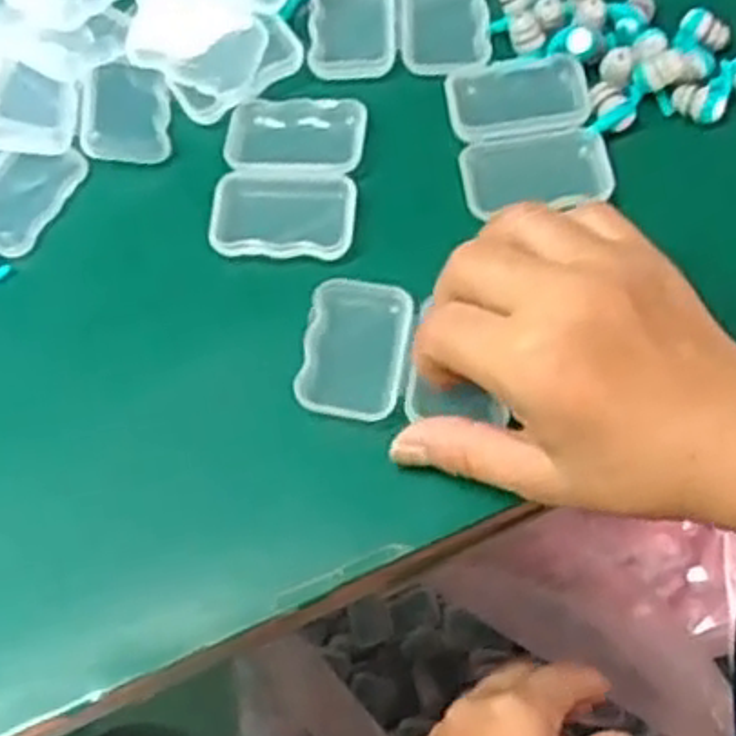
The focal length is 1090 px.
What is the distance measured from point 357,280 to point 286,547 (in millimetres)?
108

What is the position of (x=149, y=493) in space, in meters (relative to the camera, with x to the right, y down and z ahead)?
(-0.079, 0.046, 0.390)

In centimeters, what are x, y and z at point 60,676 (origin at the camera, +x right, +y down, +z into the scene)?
(-10.3, 10.4, 35.6)

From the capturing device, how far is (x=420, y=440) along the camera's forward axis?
370mm

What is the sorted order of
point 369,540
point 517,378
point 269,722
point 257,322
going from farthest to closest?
point 269,722 → point 257,322 → point 369,540 → point 517,378

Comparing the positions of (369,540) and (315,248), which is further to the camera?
(315,248)

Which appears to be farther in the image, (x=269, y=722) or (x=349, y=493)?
(x=269, y=722)

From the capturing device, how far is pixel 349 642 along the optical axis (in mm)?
852

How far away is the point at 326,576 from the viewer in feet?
1.205

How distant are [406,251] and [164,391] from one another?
10.7 centimetres

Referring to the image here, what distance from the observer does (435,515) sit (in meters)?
0.375

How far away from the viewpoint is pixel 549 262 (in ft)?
1.145

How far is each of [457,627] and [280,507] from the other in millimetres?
483

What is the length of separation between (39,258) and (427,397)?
0.560 feet

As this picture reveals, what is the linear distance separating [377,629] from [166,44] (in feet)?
1.712

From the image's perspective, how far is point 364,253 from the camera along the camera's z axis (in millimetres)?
427

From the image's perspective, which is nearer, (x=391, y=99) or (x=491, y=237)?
(x=491, y=237)

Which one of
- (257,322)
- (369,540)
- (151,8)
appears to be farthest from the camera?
(151,8)

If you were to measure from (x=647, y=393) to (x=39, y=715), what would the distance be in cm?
22.1

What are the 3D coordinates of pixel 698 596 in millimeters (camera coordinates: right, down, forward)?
(294, 204, 967)

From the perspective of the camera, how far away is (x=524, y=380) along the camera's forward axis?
0.333 m

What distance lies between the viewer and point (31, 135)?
1.450 ft

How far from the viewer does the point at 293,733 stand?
2.652 feet
